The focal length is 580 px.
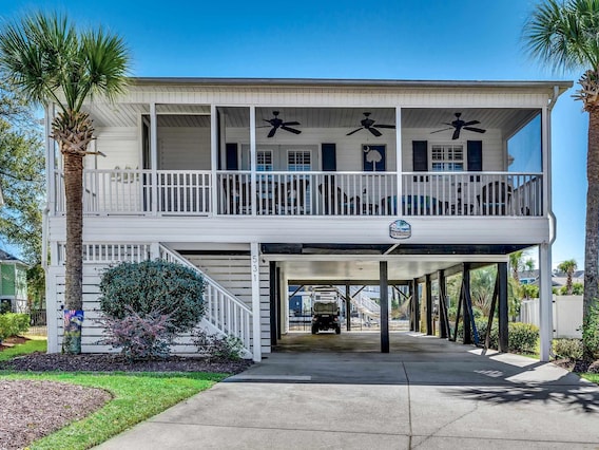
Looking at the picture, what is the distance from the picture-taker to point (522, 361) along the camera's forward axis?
1214 centimetres

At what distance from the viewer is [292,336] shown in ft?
70.9

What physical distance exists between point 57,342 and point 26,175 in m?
18.6

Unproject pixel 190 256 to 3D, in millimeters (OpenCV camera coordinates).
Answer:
(-2726, 778, 14618)

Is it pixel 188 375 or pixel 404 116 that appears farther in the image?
pixel 404 116

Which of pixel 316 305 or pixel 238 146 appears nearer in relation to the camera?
pixel 238 146

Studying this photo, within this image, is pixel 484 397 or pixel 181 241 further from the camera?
pixel 181 241

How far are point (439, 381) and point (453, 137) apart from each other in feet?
24.6

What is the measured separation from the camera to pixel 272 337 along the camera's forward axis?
1560cm

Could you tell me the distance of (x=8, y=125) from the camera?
27096mm

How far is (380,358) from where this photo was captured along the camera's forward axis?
12.8 m

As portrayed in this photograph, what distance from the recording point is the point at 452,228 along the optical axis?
12283 millimetres

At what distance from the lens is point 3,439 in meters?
5.31

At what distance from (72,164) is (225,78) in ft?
11.4

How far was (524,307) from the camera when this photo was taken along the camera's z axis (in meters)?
25.2

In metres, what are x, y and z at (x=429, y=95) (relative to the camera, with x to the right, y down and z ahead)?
(2.75, -2.73, 12.24)

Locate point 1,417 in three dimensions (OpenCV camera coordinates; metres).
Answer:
(-2.99, 1.93, 5.91)

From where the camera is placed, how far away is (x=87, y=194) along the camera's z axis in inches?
505

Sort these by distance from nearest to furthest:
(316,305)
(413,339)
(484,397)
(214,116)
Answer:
(484,397), (214,116), (413,339), (316,305)

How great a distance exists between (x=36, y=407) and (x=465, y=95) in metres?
9.82

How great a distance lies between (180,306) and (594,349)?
7.71m

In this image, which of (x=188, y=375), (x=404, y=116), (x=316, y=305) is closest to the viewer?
(x=188, y=375)

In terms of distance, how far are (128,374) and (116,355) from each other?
2057mm
